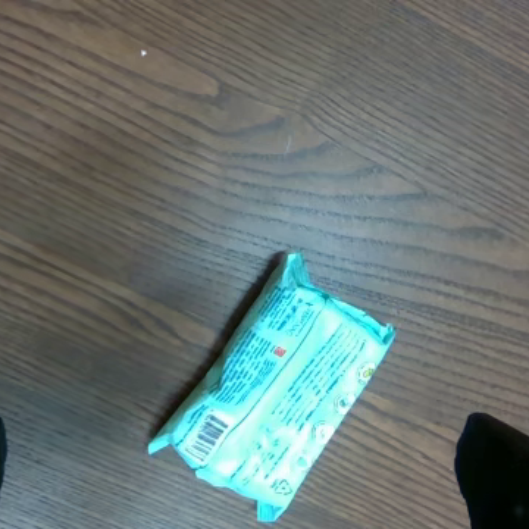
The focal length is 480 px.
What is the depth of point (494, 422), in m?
0.087
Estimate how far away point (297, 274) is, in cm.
24.4
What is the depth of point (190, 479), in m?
0.266
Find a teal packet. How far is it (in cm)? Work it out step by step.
Pixel: (249, 431)
Opposite edges: (211, 484), (342, 303)
Size in pixels = sqrt((342 - 211)^2 + (484 - 303)^2) = 223 px
Real size ≈ 11.7 cm
Distance from the camera = focal length * real size / size in pixels = 480 * 11.7 / 223 = 25.2 cm
